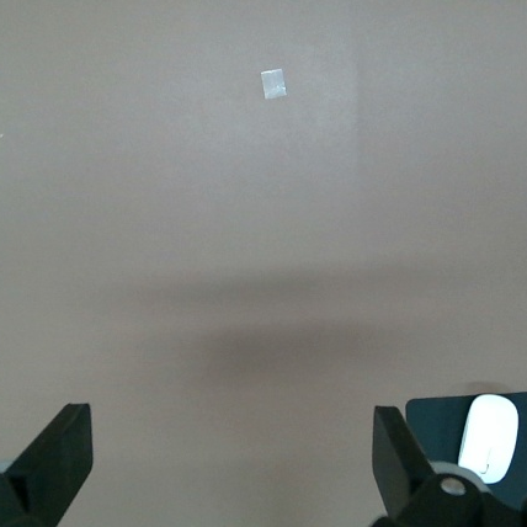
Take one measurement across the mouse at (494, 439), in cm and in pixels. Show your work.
Physical size ≈ 6.0 cm
Edges: (463, 433), (515, 443)
Size in pixels = √((515 − 463)² + (443 − 433)²) = 53 px
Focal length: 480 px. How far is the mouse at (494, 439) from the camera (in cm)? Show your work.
Distance = focal length × physical size ÷ size in pixels = 480 × 6.0 ÷ 53 = 54.3 cm
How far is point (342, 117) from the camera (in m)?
0.53
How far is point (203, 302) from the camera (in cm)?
56.9
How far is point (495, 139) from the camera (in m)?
0.52
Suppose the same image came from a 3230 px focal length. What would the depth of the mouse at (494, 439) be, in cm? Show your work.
Distance = focal length × physical size ÷ size in pixels = 3230 × 6.0 ÷ 53 = 365.7 cm
